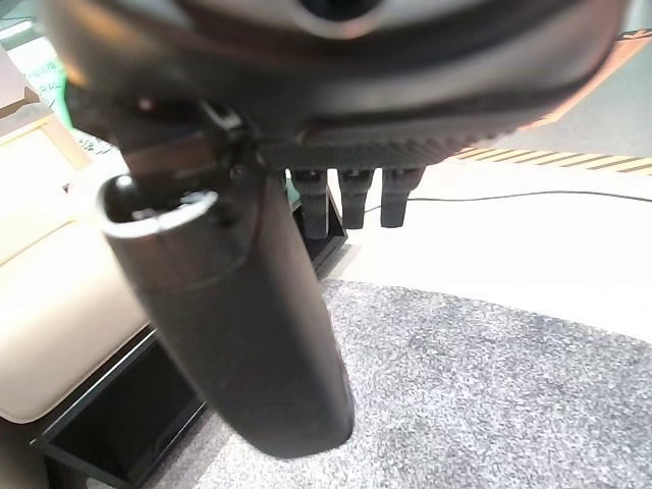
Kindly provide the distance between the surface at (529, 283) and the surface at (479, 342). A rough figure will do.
~15cm
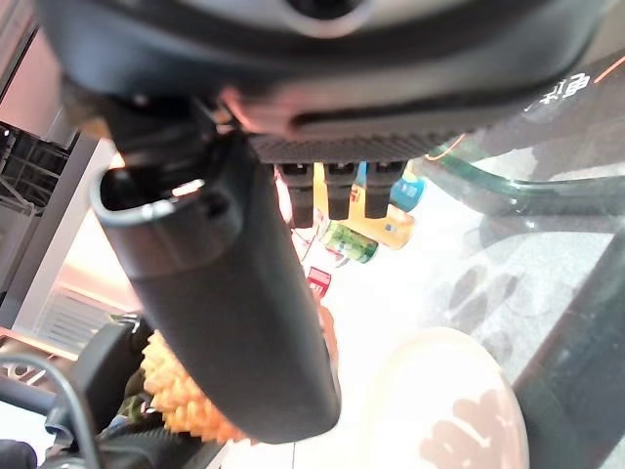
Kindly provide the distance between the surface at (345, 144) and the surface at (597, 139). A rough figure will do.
~32cm
